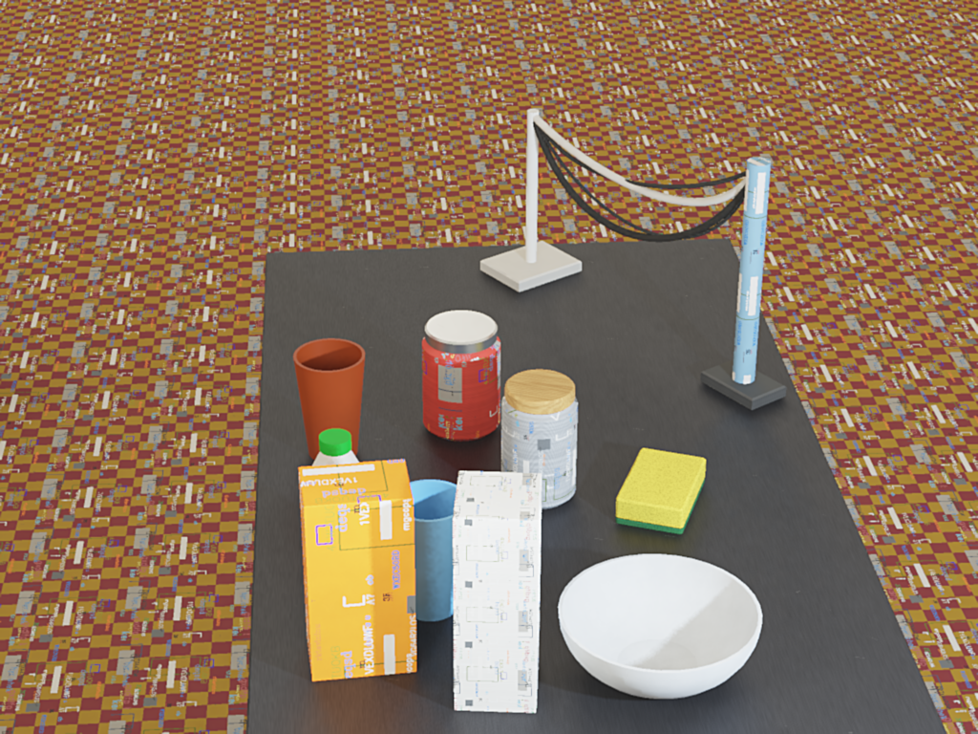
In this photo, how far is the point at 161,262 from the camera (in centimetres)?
406.7

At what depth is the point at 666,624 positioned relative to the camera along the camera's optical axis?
181.7 centimetres

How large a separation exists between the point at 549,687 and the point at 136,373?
204.7 cm

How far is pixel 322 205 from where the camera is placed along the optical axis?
14.172ft

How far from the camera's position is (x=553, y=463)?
1.973m

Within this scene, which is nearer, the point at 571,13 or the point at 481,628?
the point at 481,628

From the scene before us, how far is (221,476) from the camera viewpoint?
334.3 centimetres

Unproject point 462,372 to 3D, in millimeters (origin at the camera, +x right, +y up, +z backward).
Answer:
(-27, -5, -2073)

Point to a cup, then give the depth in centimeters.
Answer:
[329, 388], 202.6 centimeters

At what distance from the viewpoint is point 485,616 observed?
167.3cm

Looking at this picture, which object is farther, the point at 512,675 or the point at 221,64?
the point at 221,64

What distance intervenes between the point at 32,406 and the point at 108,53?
1843mm

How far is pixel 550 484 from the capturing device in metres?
1.984

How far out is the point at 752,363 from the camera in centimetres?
219.1

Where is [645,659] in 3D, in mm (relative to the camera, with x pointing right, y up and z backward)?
(138, -259, -1778)

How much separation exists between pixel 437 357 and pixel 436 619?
33.8cm

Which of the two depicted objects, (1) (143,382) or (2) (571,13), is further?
(2) (571,13)

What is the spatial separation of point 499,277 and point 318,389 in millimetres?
481

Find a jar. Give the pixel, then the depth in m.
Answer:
(461, 376), 2.075 m
